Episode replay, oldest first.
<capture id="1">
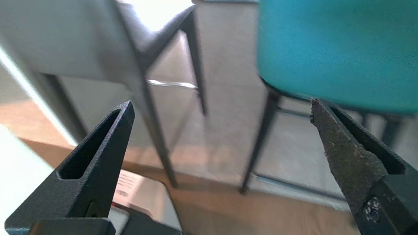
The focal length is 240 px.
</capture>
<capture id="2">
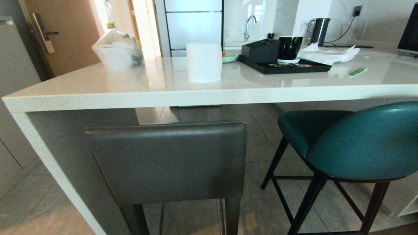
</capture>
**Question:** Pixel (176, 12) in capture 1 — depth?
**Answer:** 74.7 centimeters

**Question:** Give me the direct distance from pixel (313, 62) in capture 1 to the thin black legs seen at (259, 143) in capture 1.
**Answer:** 33.3 centimeters

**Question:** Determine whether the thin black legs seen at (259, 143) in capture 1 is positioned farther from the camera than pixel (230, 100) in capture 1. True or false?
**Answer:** false

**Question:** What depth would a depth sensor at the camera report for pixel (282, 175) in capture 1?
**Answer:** 94.3 centimeters

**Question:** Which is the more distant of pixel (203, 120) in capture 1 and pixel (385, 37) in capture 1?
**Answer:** pixel (203, 120) in capture 1

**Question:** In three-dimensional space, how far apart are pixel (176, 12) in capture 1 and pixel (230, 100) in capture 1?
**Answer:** 59.7 centimeters

